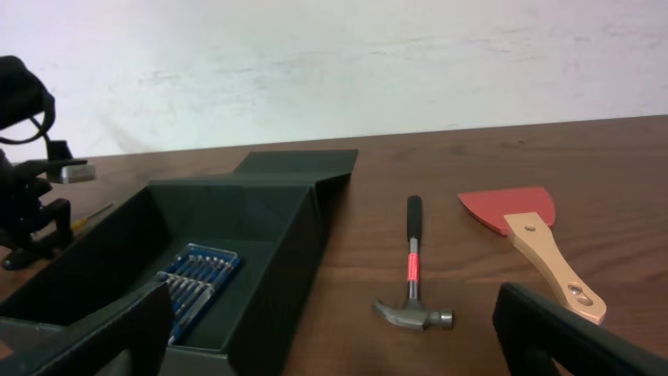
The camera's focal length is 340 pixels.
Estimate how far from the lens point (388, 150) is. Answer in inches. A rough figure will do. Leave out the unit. 22
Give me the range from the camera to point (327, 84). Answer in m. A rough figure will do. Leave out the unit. 0.57
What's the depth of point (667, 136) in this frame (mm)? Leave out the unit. 474
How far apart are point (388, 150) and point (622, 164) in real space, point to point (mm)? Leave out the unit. 306
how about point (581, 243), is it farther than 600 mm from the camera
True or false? False.
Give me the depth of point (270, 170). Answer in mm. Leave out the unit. 544
